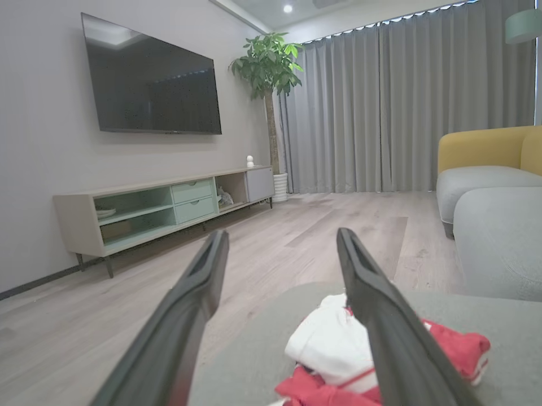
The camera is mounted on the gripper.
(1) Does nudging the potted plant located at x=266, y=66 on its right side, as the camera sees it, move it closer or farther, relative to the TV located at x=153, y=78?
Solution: closer
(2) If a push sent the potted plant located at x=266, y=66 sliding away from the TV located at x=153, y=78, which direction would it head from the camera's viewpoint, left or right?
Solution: right
